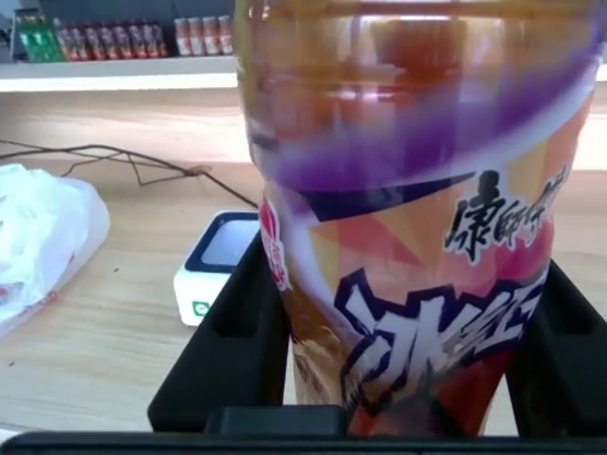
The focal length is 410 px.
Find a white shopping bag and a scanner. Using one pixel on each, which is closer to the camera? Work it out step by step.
White shopping bag: pixel (19, 240), depth: about 41.8 cm
Scanner: pixel (215, 273), depth: about 36.6 cm
Depths: 36.6 < 41.8
Closer to the camera: scanner
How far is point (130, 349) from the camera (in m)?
0.368
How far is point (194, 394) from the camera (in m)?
0.068
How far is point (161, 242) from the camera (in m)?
0.518
